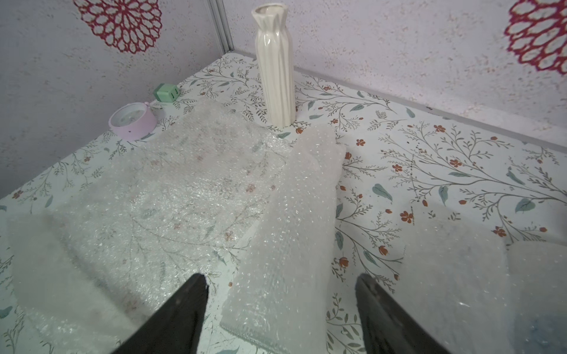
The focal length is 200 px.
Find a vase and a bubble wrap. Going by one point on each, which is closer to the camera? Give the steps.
Vase: at (274, 53), depth: about 30.3 cm
Bubble wrap: at (276, 301), depth: about 16.9 cm
Compare the depths: 16.9 < 30.3
Closer to the camera: bubble wrap
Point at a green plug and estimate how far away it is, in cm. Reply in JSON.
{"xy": [166, 93], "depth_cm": 49.0}
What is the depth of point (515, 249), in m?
0.24
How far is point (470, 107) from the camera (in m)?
0.39
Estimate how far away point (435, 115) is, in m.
0.39
